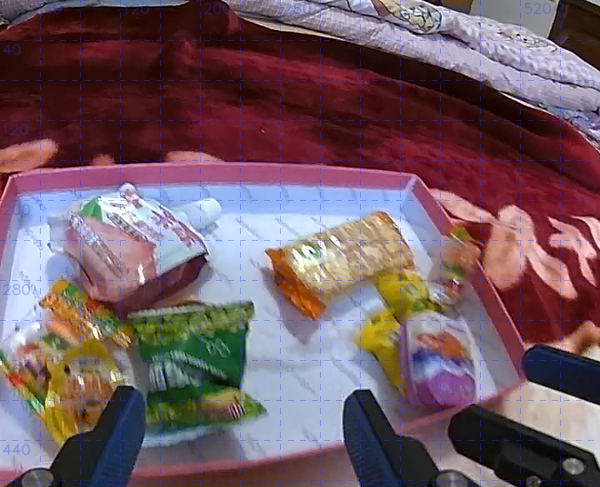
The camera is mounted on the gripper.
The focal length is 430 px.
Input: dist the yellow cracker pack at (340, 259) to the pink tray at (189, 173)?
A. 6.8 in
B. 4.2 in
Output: B.
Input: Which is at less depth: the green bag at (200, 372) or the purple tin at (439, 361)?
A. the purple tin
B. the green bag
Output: B.
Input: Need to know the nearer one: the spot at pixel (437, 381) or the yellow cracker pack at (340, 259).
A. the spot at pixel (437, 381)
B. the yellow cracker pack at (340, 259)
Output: A.
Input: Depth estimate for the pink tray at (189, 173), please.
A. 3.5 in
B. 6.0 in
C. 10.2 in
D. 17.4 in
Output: C.
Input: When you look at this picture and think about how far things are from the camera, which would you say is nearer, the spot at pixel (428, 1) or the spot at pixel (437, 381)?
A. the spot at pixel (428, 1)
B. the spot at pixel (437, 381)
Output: B.
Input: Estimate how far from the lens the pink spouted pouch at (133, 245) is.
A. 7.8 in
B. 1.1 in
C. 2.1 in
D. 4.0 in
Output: A.
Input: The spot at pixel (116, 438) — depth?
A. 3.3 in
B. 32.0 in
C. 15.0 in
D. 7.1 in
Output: A.
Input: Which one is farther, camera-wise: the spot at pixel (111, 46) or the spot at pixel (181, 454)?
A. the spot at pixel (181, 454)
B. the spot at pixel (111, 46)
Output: B.
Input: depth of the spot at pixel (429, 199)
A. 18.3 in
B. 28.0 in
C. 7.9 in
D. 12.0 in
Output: D.
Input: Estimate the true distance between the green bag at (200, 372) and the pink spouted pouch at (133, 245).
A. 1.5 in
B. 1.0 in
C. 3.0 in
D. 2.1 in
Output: C.
